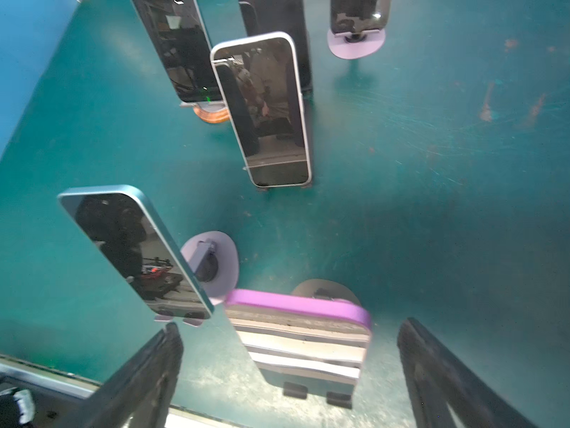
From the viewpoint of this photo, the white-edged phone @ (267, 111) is 22.0 cm away.
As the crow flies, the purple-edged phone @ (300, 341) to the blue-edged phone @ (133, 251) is 14.5 cm.
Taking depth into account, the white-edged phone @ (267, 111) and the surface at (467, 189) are 22.8 cm apart.
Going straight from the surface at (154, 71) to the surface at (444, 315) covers 53.9 cm.
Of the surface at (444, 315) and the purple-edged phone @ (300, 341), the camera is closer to the purple-edged phone @ (300, 341).
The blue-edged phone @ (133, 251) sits 19.0 cm from the camera.
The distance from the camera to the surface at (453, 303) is 23.8 cm.
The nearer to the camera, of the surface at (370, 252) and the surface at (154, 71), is the surface at (370, 252).
